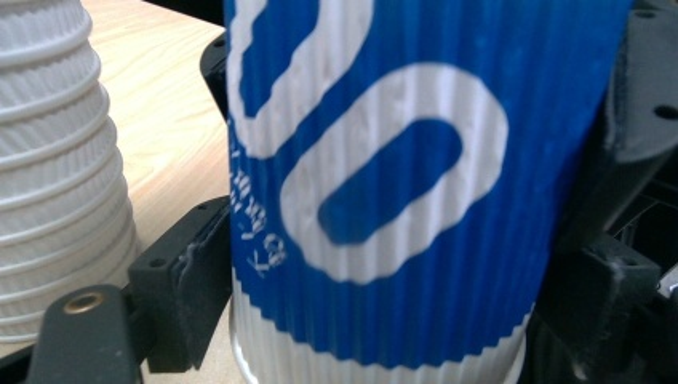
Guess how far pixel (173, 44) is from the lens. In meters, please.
0.418
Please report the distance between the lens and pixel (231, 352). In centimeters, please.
16.6
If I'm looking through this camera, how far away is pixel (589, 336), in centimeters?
6.4
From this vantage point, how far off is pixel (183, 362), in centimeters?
6.7
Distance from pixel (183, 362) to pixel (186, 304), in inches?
0.5
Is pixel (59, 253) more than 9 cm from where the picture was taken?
Yes.
